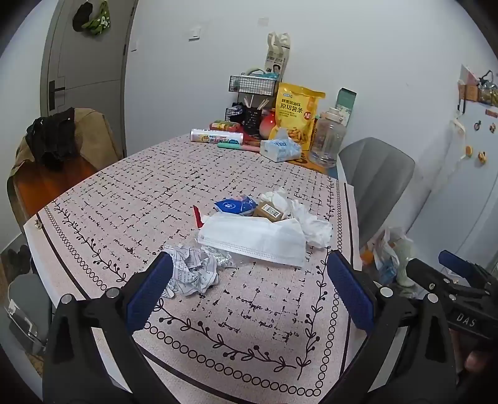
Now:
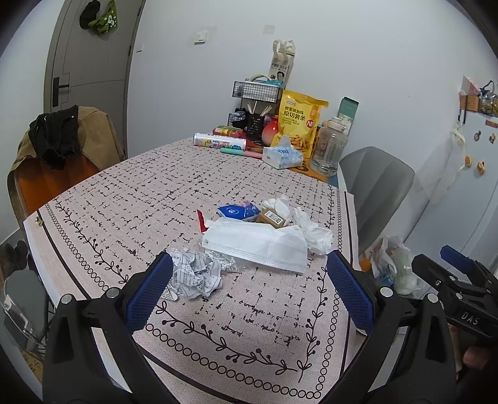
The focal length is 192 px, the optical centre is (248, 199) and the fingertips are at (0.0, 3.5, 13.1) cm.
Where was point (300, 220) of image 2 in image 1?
[297, 213]
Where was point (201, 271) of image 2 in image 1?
[197, 267]
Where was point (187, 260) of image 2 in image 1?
[182, 256]
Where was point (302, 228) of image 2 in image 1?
[300, 221]
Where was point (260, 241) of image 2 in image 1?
[257, 235]
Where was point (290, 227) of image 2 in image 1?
[288, 221]
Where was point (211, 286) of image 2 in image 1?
[207, 283]
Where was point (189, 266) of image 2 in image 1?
[183, 262]
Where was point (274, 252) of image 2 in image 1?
[271, 246]
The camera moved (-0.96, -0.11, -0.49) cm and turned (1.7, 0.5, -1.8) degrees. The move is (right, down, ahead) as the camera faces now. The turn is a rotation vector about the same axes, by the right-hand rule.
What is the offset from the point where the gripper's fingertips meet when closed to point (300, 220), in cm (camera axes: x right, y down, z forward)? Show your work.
In image 1: (297, 213)
Lens distortion: small
Corrected for the turn = (297, 213) rotated by (-1.7, -0.5, 1.8) degrees = (295, 220)
Disparity in x = 295 − 300 = -5 px, too small to triangulate
Estimated depth ≈ 32.9 cm
Right of the camera ≈ 9.1 cm
Down from the camera ≈ 3.8 cm
From the fingertips = (right, down, depth) − fingertips = (9.1, 3.8, 32.9) − (0.0, 3.5, 13.1) = (9.1, 0.3, 19.8) cm
Would the fingertips close on that exact spot? no
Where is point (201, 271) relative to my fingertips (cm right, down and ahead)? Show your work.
In image 1: (197, 267)
Lens distortion: small
Corrected for the turn = (197, 267) rotated by (-1.7, -0.5, 1.8) degrees = (192, 272)
Disparity in x = 192 − 201 = -9 px, too small to triangulate
Estimated depth ≈ 22.6 cm
Right of the camera ≈ -6.0 cm
Down from the camera ≈ 9.2 cm
From the fingertips = (right, down, depth) − fingertips = (-6.0, 9.2, 22.6) − (0.0, 3.5, 13.1) = (-6.0, 5.7, 9.5) cm
Would the fingertips close on that exact spot? no
